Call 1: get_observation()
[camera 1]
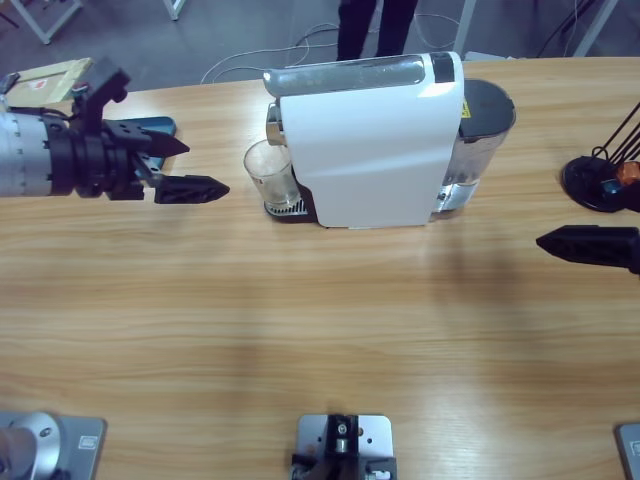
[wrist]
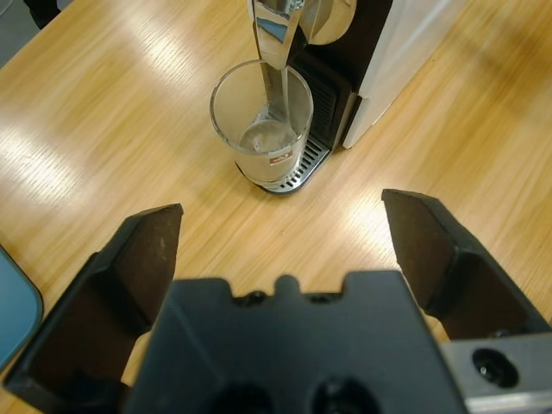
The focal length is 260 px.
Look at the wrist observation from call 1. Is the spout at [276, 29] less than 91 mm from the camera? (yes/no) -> No.
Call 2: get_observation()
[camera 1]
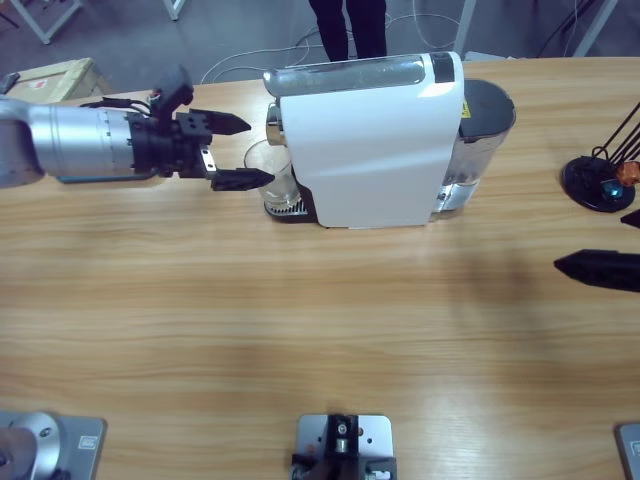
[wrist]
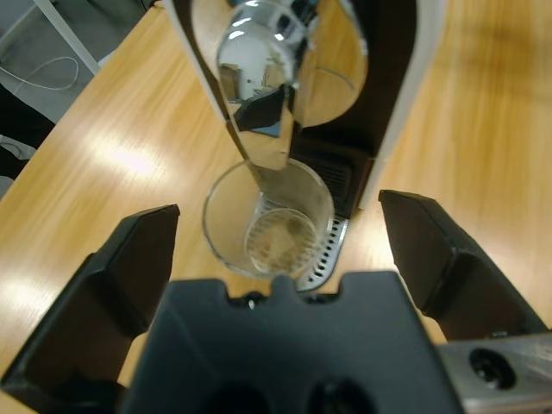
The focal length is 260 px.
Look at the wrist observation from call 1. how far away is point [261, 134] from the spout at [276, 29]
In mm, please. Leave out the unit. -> 132
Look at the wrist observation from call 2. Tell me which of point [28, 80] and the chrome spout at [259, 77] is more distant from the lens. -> point [28, 80]
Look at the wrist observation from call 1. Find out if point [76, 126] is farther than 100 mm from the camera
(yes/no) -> Yes.
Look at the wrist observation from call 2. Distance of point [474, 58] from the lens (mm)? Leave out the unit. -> 295
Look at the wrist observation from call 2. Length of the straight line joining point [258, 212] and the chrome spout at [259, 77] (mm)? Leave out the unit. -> 154
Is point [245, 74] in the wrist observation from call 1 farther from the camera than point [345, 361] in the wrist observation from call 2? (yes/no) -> Yes.
